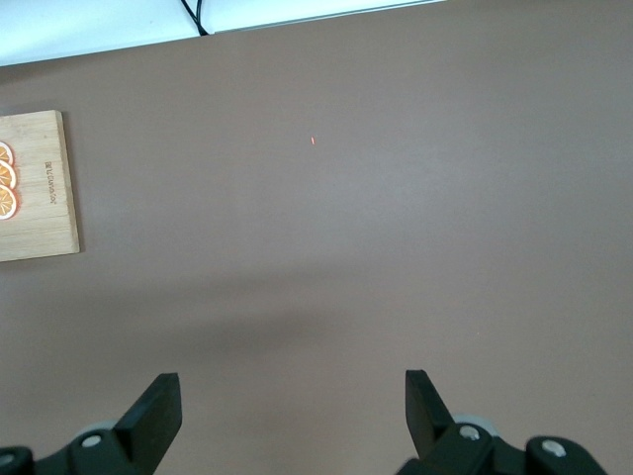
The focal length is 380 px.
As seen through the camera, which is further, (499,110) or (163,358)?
(163,358)

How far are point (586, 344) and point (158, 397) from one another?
698 millimetres

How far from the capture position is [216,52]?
2.043 ft

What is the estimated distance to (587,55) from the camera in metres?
0.597

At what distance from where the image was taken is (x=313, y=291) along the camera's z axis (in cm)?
63.1

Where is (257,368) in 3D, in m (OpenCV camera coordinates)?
(-0.103, 0.217, 0.640)

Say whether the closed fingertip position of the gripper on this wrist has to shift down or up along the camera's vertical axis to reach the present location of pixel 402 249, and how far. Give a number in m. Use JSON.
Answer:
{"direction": "up", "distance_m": 0.042}

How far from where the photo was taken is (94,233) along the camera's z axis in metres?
0.643

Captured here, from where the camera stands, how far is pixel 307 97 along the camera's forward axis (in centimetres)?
61.9

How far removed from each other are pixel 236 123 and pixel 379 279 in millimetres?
346

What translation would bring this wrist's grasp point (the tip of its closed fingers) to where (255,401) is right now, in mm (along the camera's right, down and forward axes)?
(-96, 213, 478)

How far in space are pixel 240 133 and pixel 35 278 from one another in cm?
43.3

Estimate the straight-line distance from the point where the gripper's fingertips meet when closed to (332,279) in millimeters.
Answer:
466

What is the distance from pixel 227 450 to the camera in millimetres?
647

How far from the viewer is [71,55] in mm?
635

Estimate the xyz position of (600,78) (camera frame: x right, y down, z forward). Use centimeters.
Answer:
(44.4, -25.3, 59.8)

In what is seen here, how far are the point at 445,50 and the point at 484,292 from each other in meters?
0.393

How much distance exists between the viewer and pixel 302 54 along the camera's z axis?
0.617 metres

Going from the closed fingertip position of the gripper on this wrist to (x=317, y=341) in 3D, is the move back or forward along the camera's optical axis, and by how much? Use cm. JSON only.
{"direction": "forward", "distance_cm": 47.0}

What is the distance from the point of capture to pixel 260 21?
24.32 inches

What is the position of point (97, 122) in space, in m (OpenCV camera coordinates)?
(-0.371, -0.196, 0.636)

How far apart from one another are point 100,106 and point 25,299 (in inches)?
13.99

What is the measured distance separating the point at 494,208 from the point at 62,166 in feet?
2.325
